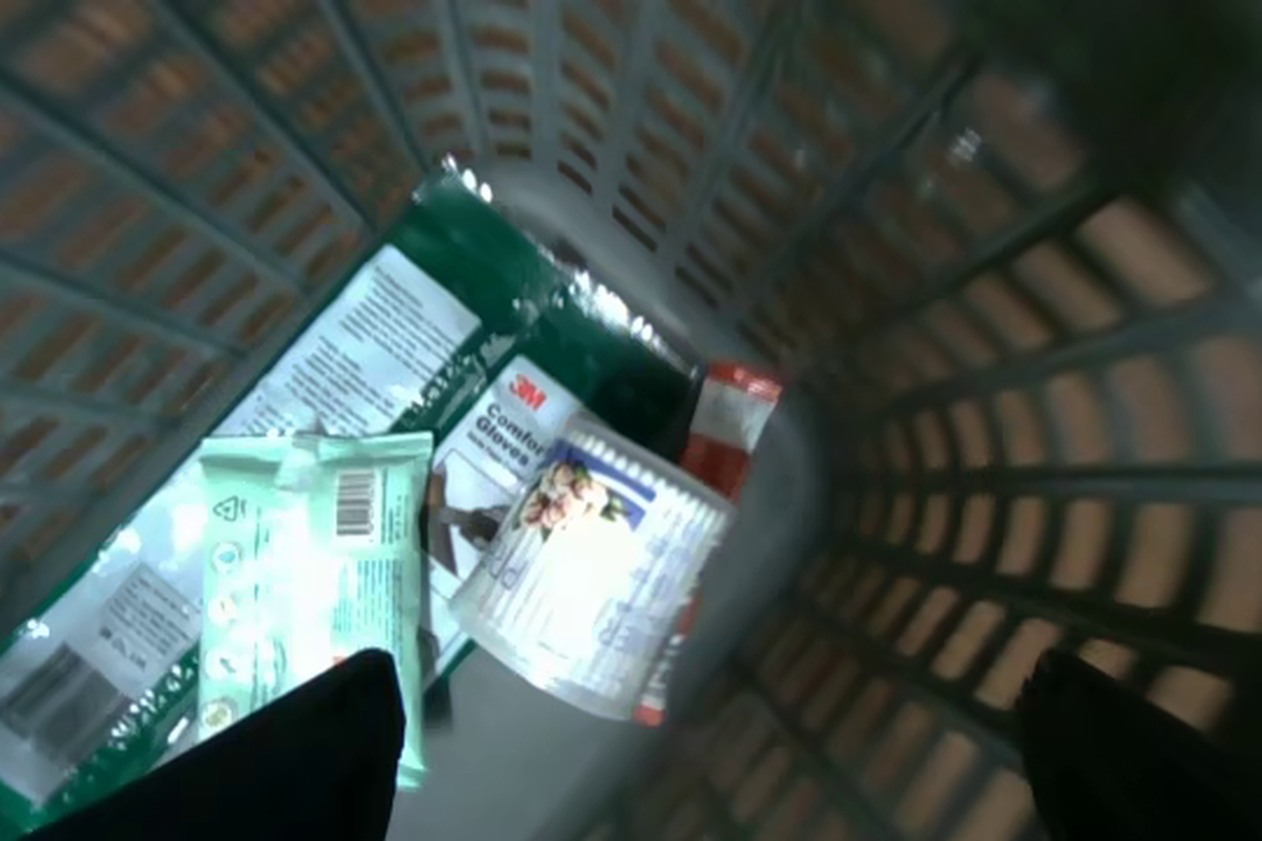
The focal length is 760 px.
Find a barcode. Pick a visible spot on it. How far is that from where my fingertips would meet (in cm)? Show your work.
Where the fingertips would meet: at (702, 689), depth ≈ 9.5 cm
Barcode: at (61, 711), depth ≈ 28.4 cm
Ahead = object depth - fingertip depth = 28.4 - 9.5 = 18.9 cm
Right of the fingertips ≈ -24.4 cm
Down from the fingertips ≈ 7.6 cm
Total distance = √(ahead² + right² + down²) = √(18.9² + (-24.4)² + 7.6²) = 31.8 cm
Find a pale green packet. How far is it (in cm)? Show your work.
Location: (316, 498)
Opposite edges: (207, 607), (420, 609)
Span in the image = √((420 - 207)² + (609 - 607)²) = 213 px
Real span ≈ 7.6 cm
Depth = focal length · real span / span in the image = 760 · 7.6 / 213 = 27.1 cm
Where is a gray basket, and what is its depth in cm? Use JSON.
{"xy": [1064, 237], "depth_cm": 16.1}
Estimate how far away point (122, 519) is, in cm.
29.4
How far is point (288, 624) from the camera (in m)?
0.282
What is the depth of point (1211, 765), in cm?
6.5
